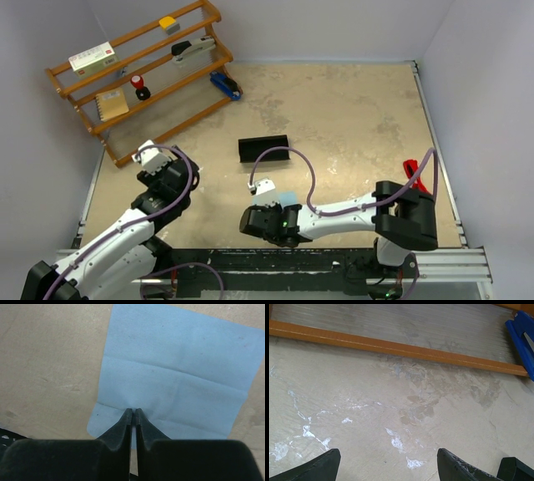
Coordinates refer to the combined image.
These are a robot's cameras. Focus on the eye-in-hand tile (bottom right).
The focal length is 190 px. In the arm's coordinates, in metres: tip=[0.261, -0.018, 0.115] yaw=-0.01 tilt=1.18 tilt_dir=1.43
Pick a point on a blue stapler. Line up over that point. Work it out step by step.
Blue stapler: pixel (528, 344)
Spot straight below the gripper: (366, 465)
Gap right in the image ≈ 0.291 m
Gap up in the image ≈ 0.229 m
Image right, in the arm's axes = (cos(yaw), sin(yaw)) = (cos(-0.01), sin(-0.01)) = (1.000, -0.010)
Image up, in the arm's axes = (-sin(yaw), cos(yaw)) = (0.010, 1.000)
Move = gap right · image right + gap up · image up = 0.291 · (1.000, -0.010) + 0.229 · (0.010, 1.000) = (0.293, 0.226) m
Target = tip + move = (0.261, -0.018) + (0.293, 0.226) = (0.554, 0.208) m
Distance to move = √(0.293² + 0.226²) = 0.370 m
Lined up to begin with (within 0.02 m)? 0.370 ≥ 0.02, so no
